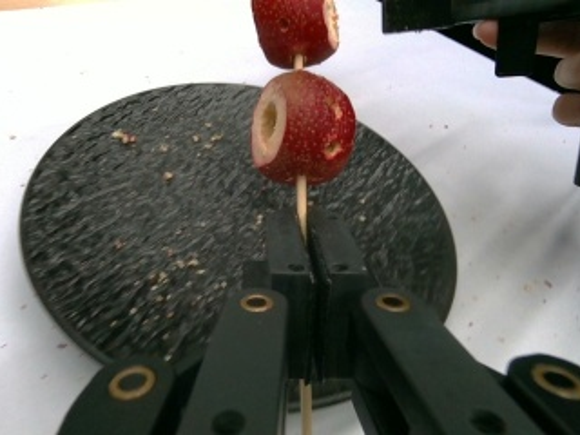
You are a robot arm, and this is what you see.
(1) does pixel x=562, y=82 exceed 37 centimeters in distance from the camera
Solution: no
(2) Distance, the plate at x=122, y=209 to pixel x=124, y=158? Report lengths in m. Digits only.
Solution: 0.036
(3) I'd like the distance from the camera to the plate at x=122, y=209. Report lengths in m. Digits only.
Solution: 0.185
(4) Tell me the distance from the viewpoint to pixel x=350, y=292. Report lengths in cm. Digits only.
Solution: 7.8
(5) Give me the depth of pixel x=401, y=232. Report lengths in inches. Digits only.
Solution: 8.4
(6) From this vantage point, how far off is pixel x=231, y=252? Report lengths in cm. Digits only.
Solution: 18.7
